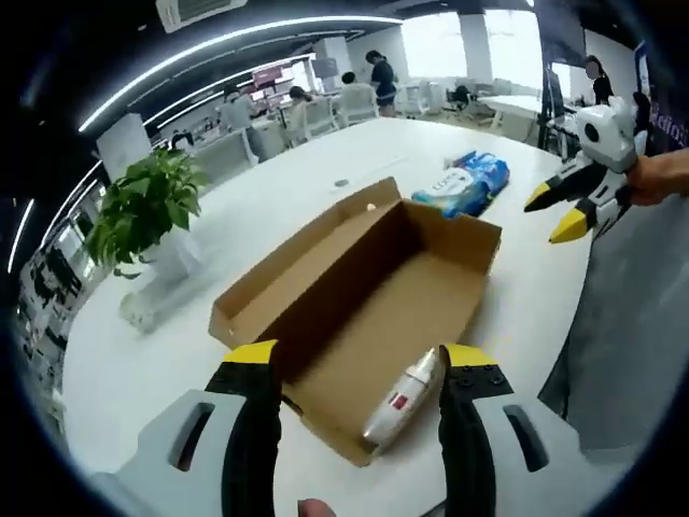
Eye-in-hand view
### If you measured straight from pixel (x=310, y=144) to pixel (x=234, y=336) with a ruler, what would you get?
0.974 m

### Check whether the distance from the camera to pixel (x=356, y=422) is below 0.08 m. Yes or no?
No

### How distant is pixel (x=530, y=296) from pixel (x=213, y=162)?
1.942 m

